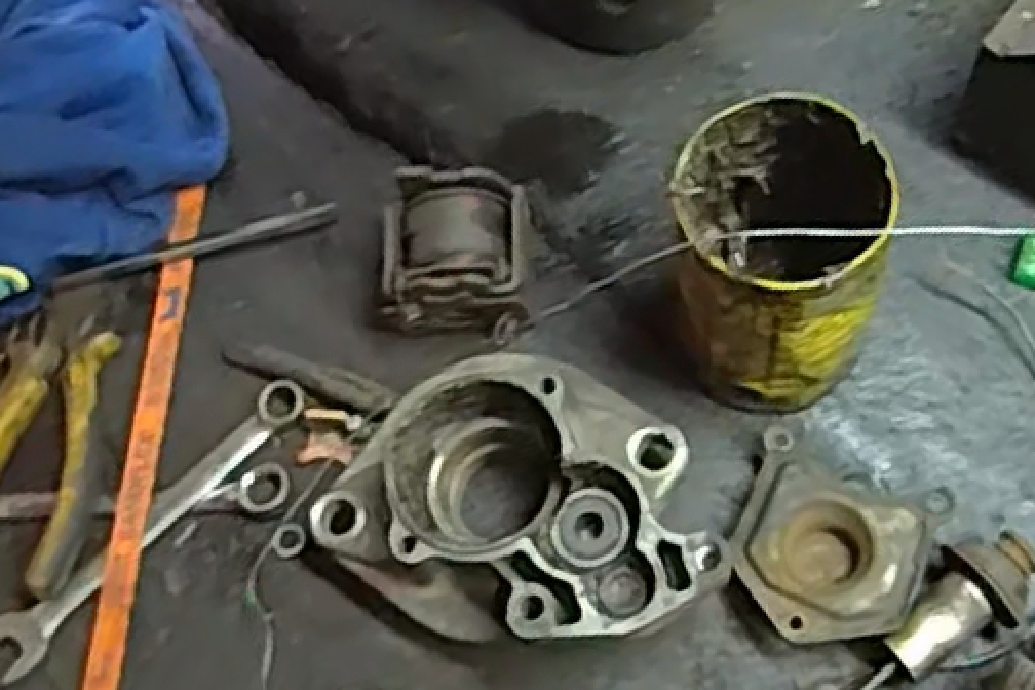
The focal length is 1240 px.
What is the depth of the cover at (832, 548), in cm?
44.9
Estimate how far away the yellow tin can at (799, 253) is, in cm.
45.8
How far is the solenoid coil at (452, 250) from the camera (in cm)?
50.5
